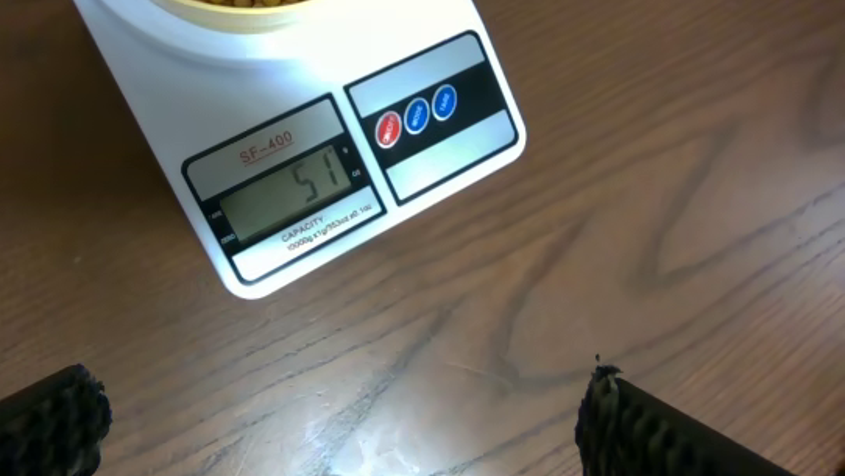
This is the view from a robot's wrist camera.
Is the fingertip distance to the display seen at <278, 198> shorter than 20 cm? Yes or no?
yes
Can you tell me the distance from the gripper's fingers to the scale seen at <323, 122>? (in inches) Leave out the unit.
5.3
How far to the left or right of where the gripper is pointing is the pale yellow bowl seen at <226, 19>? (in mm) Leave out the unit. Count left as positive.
+40
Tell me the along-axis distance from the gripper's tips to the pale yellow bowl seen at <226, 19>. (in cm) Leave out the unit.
10.9
